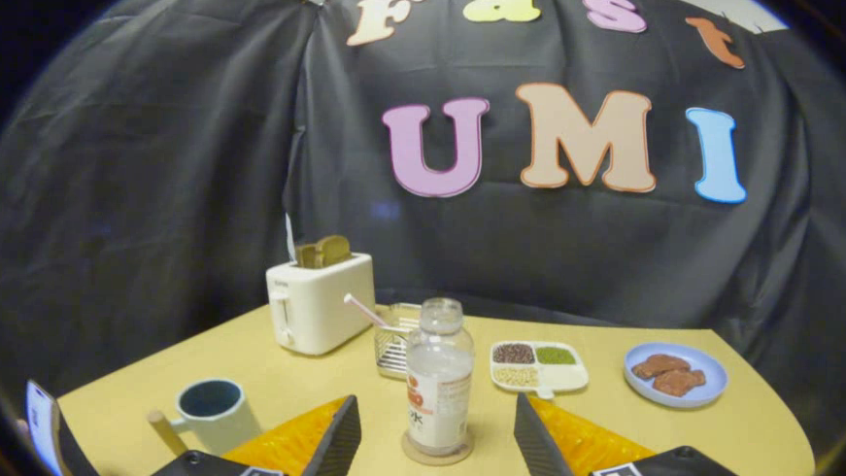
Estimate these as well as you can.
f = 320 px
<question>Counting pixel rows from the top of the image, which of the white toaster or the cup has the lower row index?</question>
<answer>The white toaster</answer>
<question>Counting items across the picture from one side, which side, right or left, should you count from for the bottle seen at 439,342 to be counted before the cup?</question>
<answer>Right</answer>
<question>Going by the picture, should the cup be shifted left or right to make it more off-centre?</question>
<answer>Left</answer>
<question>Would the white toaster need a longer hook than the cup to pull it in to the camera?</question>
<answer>Yes</answer>
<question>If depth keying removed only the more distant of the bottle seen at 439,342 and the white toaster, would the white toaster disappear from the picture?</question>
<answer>Yes</answer>
